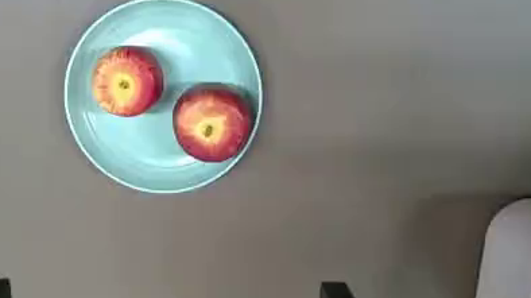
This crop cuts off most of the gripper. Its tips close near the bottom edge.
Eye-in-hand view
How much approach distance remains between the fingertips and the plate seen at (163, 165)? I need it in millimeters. 393 mm.
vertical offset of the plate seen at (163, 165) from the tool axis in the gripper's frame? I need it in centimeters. Down 4.8 cm.
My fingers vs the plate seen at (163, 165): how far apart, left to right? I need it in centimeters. Left 3.3 cm.
